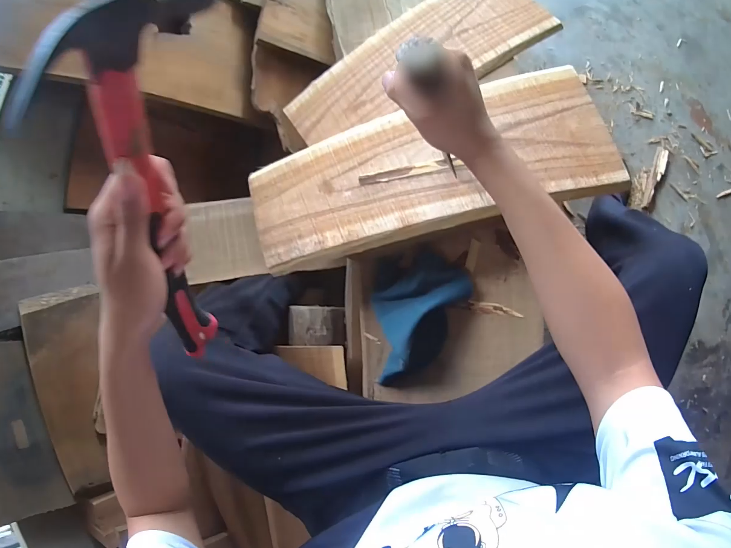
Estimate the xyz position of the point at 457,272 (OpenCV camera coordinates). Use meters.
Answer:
(0.144, -0.002, 0.569)

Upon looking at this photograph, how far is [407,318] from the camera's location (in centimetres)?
53.8

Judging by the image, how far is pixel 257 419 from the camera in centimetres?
39.2

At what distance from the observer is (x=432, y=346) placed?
0.591m

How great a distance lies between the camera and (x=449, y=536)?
0.215m

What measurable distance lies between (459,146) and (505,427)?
317 millimetres

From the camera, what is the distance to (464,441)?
1.293 feet

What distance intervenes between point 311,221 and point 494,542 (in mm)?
449

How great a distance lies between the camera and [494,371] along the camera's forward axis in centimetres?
57.5

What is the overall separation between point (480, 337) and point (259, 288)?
38.6 centimetres

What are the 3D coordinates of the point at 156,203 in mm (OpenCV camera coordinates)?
(-133, -45, 208)

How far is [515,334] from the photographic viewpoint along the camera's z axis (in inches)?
22.21

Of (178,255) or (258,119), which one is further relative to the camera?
(258,119)

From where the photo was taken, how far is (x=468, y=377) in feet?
1.920

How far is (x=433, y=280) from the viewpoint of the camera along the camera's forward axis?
1.872 ft

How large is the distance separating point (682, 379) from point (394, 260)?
0.884 metres

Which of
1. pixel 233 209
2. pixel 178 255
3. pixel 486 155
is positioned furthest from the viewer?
pixel 233 209

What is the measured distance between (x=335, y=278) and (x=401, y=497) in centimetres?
55.7

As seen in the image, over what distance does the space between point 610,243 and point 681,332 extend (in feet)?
0.820

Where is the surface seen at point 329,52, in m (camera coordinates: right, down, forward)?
(-0.090, -0.532, 0.781)

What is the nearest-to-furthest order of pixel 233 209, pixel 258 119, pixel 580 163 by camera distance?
pixel 580 163
pixel 233 209
pixel 258 119

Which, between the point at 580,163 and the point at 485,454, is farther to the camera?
the point at 580,163

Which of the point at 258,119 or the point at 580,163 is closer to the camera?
the point at 580,163
